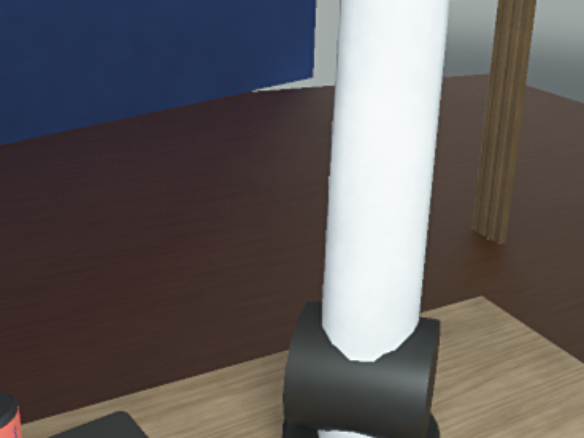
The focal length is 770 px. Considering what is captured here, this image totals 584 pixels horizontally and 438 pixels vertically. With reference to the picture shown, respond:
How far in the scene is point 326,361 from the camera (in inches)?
25.34

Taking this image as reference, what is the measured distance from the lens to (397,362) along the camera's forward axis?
24.81 inches

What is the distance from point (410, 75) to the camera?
1.820 feet

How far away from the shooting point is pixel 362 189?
1.928ft

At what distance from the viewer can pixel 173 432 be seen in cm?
75.7

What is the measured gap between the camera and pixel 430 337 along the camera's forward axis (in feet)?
2.10

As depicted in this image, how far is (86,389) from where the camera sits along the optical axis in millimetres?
2239

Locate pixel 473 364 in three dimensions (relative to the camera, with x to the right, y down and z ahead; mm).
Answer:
(207, 164, 861)

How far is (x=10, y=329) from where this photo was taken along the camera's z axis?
8.300 feet

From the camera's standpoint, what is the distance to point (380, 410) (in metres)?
0.63
